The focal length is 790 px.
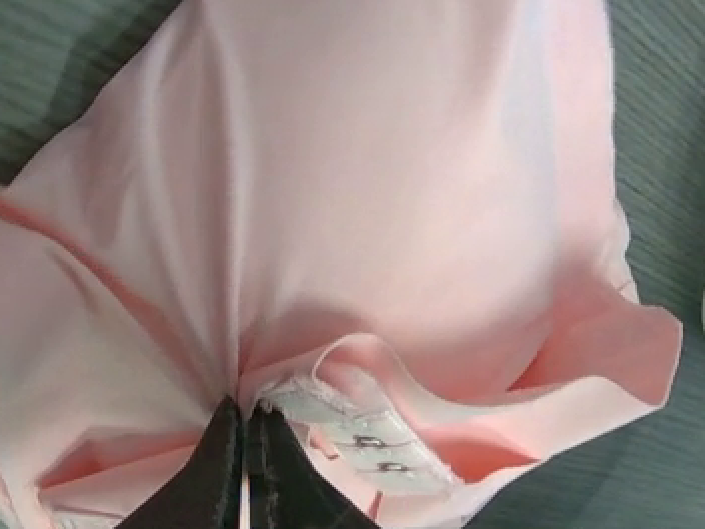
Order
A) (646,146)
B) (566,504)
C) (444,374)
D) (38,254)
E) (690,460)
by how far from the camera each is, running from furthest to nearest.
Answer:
1. (690,460)
2. (566,504)
3. (646,146)
4. (444,374)
5. (38,254)

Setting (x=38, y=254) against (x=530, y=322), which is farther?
(x=530, y=322)

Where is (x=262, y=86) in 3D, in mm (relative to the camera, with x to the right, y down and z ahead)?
(-16, -30, 136)

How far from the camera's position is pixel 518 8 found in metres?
0.151

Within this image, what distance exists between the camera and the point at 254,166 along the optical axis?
13.6 cm

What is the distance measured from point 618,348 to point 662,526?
0.178 meters

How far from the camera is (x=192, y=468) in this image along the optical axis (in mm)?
104

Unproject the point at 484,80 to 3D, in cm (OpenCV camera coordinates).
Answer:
(2.4, -3.4, 15.1)

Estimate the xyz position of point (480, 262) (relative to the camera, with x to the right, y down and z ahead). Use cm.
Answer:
(2.6, 0.0, 16.3)

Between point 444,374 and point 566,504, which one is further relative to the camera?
point 566,504

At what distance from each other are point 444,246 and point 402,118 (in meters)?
0.027

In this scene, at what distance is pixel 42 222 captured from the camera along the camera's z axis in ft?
0.424

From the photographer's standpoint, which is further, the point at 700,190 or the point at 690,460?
the point at 690,460

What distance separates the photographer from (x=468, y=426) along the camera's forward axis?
164mm

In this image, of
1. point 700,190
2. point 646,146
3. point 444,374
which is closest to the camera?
point 444,374

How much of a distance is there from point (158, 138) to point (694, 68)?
0.481ft

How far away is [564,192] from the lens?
177mm

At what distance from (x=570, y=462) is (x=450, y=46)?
0.549 ft

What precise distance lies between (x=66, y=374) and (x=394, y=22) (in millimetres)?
84

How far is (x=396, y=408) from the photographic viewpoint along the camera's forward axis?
14.7 centimetres

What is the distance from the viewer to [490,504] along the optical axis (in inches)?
9.97

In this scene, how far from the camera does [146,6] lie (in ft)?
0.438

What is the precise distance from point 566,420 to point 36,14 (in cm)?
13.2
